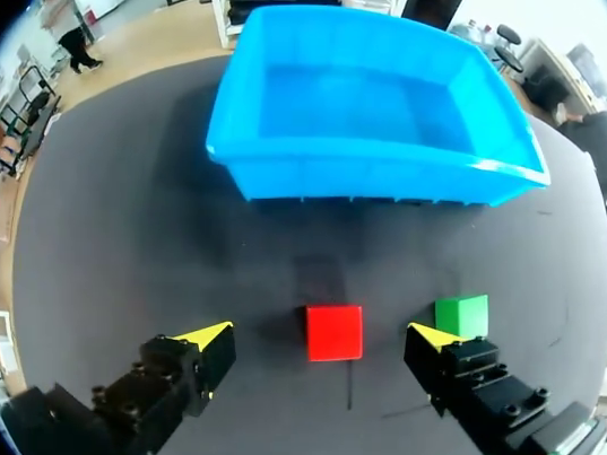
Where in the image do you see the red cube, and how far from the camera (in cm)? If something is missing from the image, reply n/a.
[335, 333], 11.6 centimetres
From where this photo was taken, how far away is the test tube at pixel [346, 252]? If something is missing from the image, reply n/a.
n/a
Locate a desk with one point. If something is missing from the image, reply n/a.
[116, 257]
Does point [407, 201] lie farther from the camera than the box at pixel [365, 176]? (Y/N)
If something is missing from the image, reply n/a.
Y.
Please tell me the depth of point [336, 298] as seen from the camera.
14.8 centimetres.
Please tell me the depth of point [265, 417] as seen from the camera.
12.4 centimetres.
